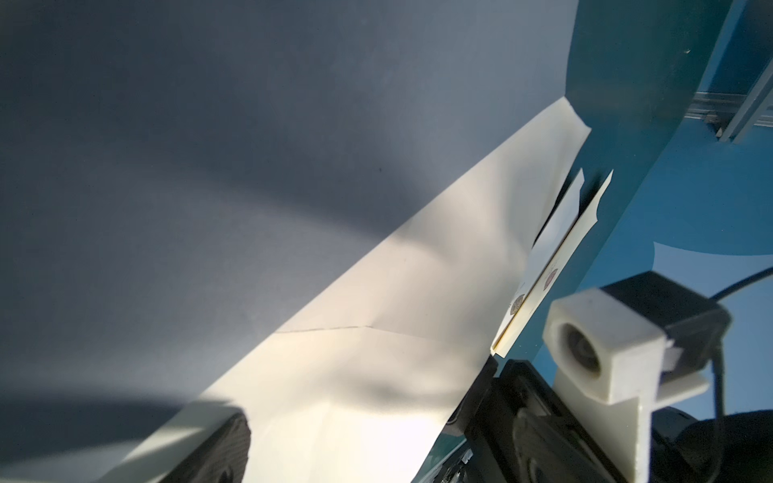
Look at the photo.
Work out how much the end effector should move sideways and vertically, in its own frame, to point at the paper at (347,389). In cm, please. 1.7 cm left, 2.3 cm down
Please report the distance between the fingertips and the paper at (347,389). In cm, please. ~4.0 cm
